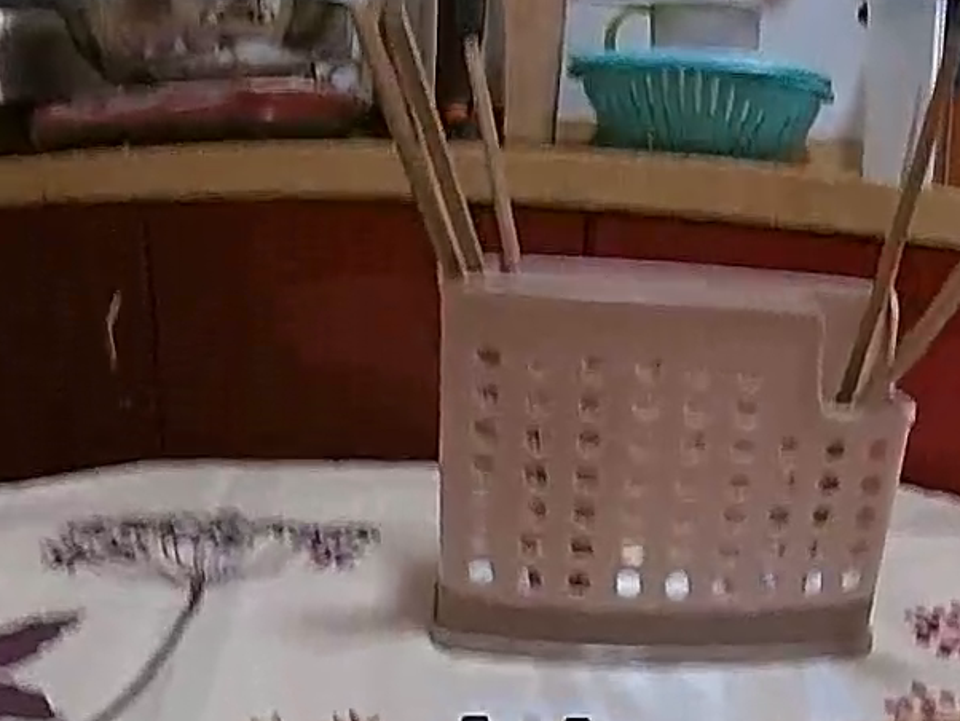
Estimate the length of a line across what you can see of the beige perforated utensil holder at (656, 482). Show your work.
Real span ≈ 17.8 cm
Edges: (440, 450), (898, 472)
Span in pixels = √((898 − 440)² + (472 − 450)²) = 459 px
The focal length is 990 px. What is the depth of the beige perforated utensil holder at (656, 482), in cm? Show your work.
Depth = focal length × real span ÷ span in pixels = 990 × 17.8 ÷ 459 = 38.4 cm
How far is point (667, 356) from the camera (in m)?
0.343
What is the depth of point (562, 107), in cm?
116.4
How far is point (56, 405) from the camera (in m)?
0.833
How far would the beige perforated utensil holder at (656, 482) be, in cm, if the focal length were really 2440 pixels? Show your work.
Depth = focal length × real span ÷ span in pixels = 2440 × 17.8 ÷ 459 = 94.6 cm
